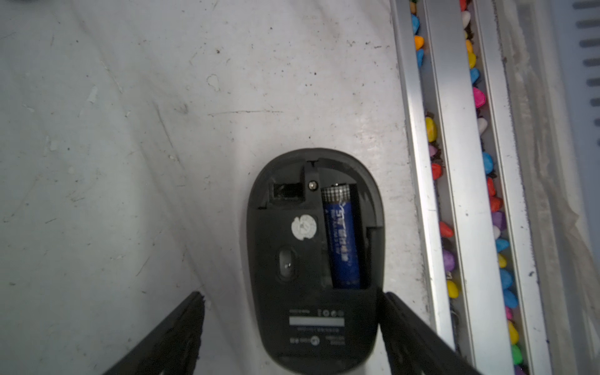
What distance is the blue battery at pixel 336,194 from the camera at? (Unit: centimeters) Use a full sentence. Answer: In camera coordinates, the blue battery at pixel 336,194 has a depth of 9.3 centimeters.
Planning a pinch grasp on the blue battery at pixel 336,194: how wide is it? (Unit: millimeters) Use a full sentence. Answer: From the image, the width of the blue battery at pixel 336,194 is estimated at 12 millimeters.
